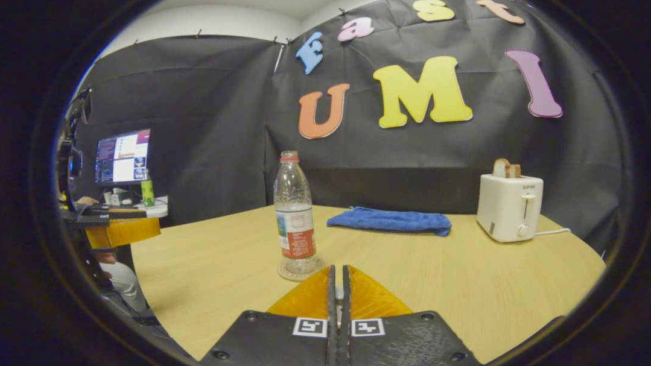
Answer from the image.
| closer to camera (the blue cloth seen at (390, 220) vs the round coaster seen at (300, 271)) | the round coaster |
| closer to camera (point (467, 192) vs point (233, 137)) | point (467, 192) |
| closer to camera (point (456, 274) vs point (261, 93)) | point (456, 274) |
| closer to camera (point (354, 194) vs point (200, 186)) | point (354, 194) |
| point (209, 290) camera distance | 0.226 m |
